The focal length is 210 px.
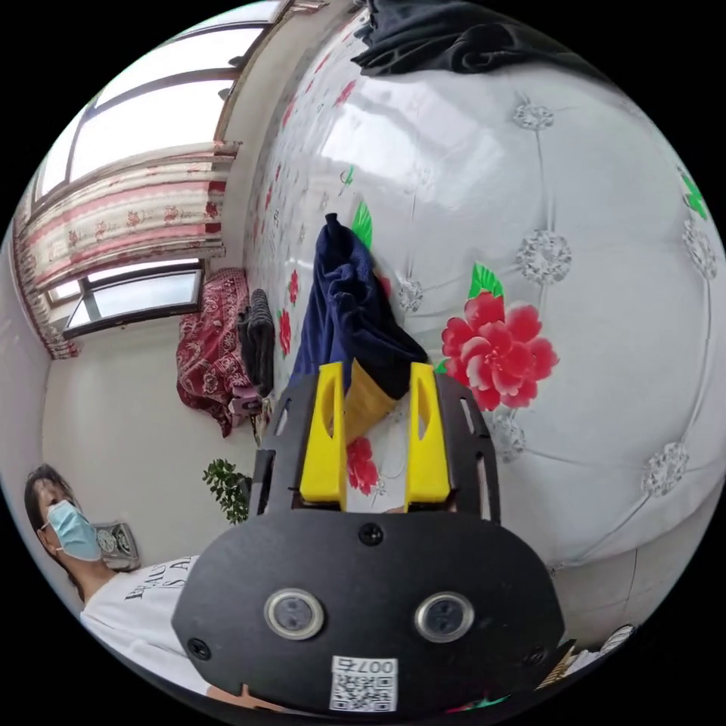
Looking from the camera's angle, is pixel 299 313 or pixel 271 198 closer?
pixel 299 313

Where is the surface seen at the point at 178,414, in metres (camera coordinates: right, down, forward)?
(-1.840, 0.428, 1.605)

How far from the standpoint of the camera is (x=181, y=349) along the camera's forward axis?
1.509 m

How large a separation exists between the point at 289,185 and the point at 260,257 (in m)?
0.670

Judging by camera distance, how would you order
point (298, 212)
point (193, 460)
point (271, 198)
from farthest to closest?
point (193, 460) > point (271, 198) > point (298, 212)

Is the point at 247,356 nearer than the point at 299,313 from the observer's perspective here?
No

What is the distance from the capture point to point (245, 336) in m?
0.908

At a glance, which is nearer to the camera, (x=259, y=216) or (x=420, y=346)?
(x=420, y=346)

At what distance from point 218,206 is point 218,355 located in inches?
52.96

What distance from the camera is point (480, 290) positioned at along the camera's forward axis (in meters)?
0.153

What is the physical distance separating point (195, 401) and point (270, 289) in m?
1.599

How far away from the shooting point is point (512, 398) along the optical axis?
14.2cm

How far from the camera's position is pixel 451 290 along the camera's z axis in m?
0.177

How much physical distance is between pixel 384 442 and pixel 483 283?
0.238m

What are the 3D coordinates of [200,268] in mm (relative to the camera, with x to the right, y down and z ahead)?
(-1897, -1188, 1861)

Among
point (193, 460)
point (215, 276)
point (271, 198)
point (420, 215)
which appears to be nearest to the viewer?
point (420, 215)

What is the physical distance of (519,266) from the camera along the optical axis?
0.402ft

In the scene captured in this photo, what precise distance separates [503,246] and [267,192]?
1.497 meters

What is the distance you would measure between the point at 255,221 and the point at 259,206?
0.466 feet

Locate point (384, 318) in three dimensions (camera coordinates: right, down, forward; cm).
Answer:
(2.3, -5.9, 23.5)

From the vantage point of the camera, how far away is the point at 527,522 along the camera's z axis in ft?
0.401

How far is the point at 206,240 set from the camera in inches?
56.94

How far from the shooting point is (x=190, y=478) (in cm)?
138.0
